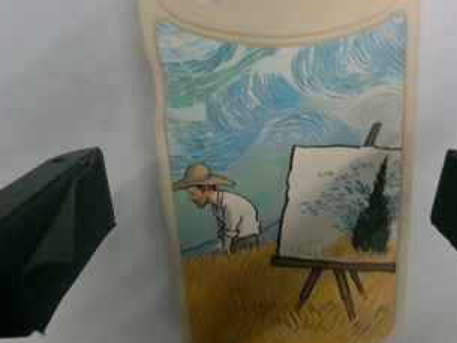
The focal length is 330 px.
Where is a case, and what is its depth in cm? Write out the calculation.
Location: (280, 186)
Edges: (161, 179), (411, 179)
Apparent span = 411 - 161 = 250 px
Physical span ~ 7.9 cm
Depth = focal length * physical span / apparent span = 330 * 7.9 / 250 = 10.4 cm
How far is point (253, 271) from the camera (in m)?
0.11
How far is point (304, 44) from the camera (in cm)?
9.4
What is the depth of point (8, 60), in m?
0.10
